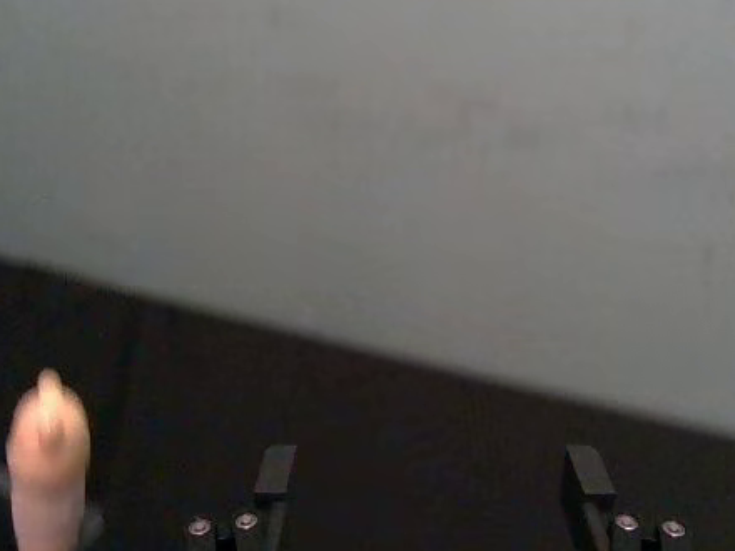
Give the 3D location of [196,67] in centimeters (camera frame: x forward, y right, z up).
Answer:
(43.9, -11.4, 13.9)

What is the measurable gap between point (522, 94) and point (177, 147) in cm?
24.7

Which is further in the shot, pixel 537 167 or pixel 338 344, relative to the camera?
pixel 338 344

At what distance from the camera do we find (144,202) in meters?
0.507

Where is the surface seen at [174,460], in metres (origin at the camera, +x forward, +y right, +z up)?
(0.369, -0.106, -0.101)

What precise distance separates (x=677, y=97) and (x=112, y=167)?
39.4 cm

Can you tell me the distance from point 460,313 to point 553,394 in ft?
0.264

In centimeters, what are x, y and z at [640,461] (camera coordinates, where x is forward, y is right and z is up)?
(36.8, 15.5, -10.6)

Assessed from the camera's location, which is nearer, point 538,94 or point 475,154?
point 538,94

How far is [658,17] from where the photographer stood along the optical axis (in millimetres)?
322

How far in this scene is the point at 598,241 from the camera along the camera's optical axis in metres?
0.385

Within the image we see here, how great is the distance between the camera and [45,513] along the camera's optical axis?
15.6 cm

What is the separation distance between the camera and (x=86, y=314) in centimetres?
50.1

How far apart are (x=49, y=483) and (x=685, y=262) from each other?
341 millimetres

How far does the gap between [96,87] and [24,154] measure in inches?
4.08

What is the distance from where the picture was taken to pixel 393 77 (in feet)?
1.281

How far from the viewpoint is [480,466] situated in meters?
0.366

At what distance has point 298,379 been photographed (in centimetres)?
43.2

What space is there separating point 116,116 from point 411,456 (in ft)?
1.050

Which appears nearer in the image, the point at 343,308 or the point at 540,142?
the point at 540,142

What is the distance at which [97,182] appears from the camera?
51.6cm

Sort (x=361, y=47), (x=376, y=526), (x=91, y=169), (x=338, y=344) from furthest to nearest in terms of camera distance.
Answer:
(x=91, y=169) > (x=338, y=344) > (x=361, y=47) > (x=376, y=526)

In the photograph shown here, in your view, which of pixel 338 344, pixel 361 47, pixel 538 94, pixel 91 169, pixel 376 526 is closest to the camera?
pixel 376 526
